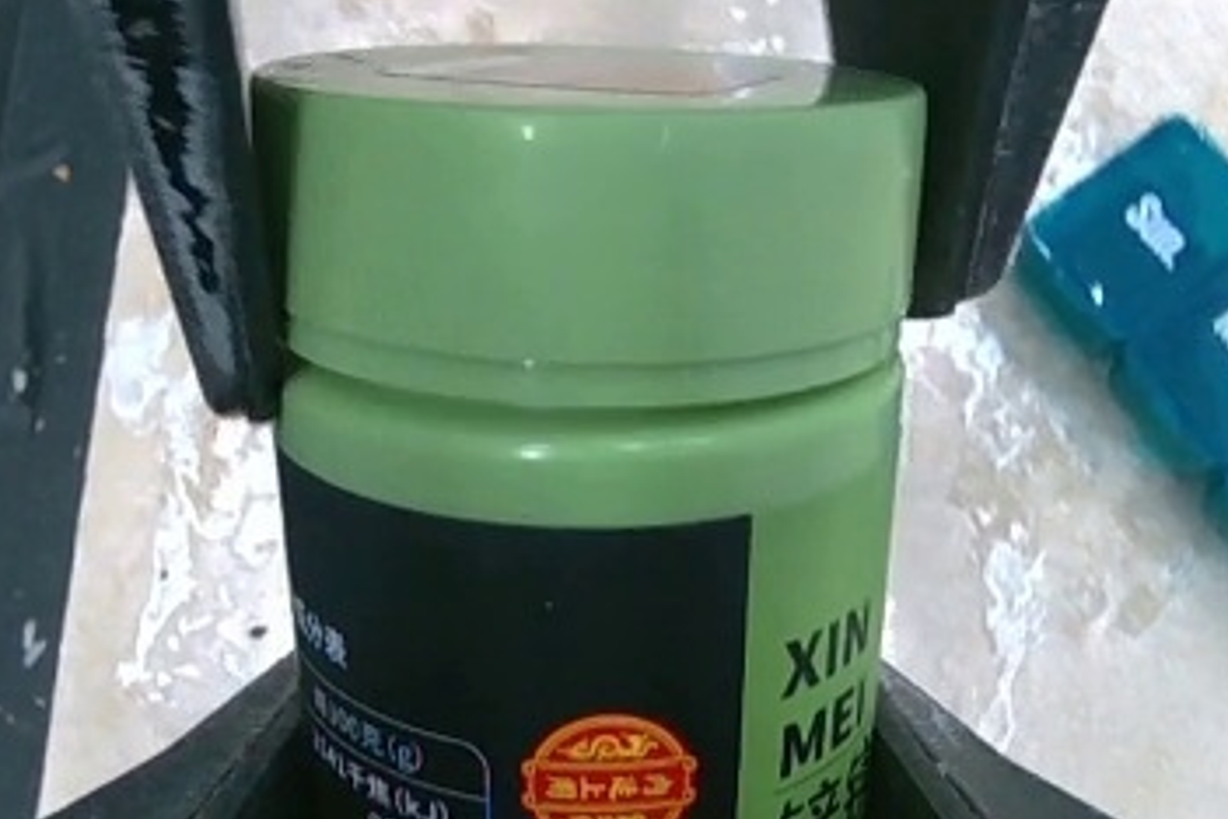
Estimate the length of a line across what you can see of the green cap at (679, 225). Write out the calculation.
Physical size ≈ 4.3 cm
Opposite edges: (278, 225), (914, 225)
Apparent size = 914 − 278 = 636 px
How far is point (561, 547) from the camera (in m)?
0.090
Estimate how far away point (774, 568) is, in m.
0.094
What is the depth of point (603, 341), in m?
0.085
